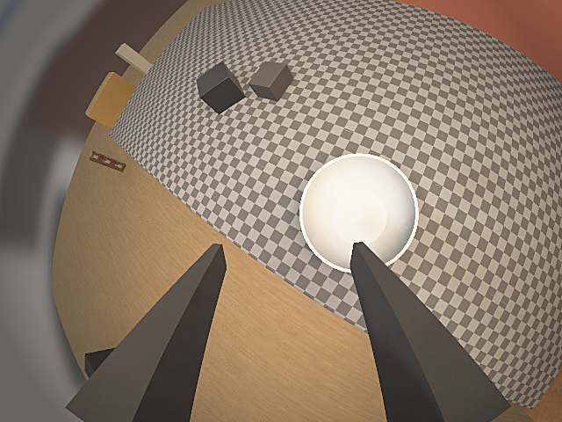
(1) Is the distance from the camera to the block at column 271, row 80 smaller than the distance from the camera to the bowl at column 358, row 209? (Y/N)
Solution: N
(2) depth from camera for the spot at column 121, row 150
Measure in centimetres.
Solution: 204.0 cm
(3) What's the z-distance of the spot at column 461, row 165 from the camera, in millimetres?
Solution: 193 mm
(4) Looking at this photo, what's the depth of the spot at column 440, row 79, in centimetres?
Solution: 21.4 cm
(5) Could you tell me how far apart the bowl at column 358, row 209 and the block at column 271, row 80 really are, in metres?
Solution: 0.205 m
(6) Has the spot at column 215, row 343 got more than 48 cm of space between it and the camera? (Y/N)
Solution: Y
